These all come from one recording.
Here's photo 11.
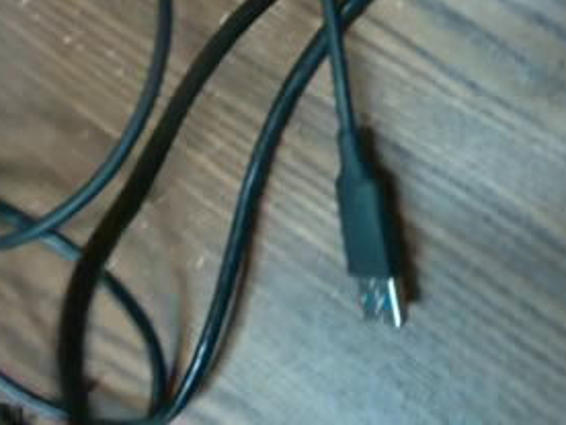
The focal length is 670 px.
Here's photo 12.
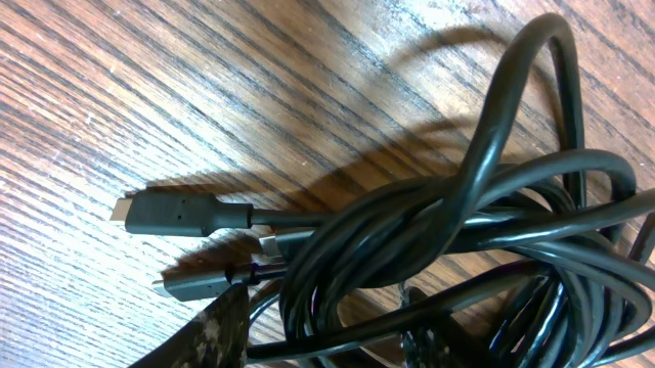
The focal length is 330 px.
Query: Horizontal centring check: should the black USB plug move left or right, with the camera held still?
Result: right
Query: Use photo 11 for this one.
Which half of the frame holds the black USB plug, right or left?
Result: right
